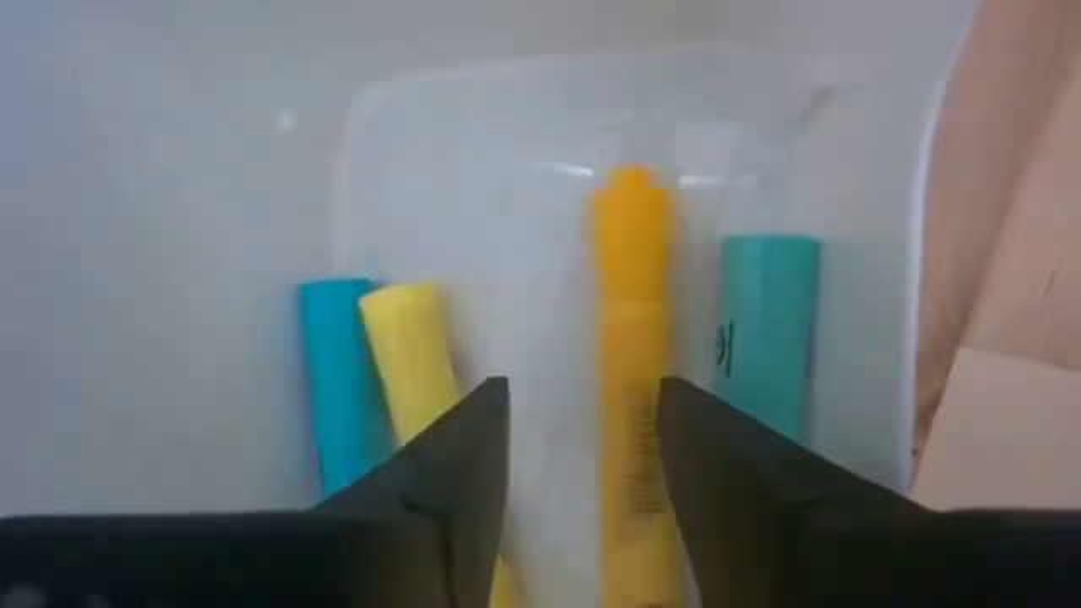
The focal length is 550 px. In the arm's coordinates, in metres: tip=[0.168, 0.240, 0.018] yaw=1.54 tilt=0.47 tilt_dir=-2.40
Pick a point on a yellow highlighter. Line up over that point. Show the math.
Yellow highlighter: pixel (632, 203)
Where the gripper would land: (604, 388)
Gap right in the picture ≈ 0.005 m
Gap up in the picture ≈ 0.041 m
Picture right, in the arm's axes = (cos(yaw), sin(yaw)) = (cos(1.54), sin(1.54)) = (0.031, 1.000)
Picture up, in the arm's axes = (-sin(yaw), cos(yaw)) = (-1.000, 0.031)
Move = gap right * picture right + gap up * picture up = 0.005 * (0.031, 1.000) + 0.041 * (-1.000, 0.031) = (-0.041, 0.006) m
Goal = tip + move = (0.168, 0.240) + (-0.041, 0.006) = (0.127, 0.246) m
Length of the move = sqrt((-0.041)^2 + 0.006^2) = 0.041 m
Already lined up (within 0.02 m)? 0.041 >= 0.02, so no
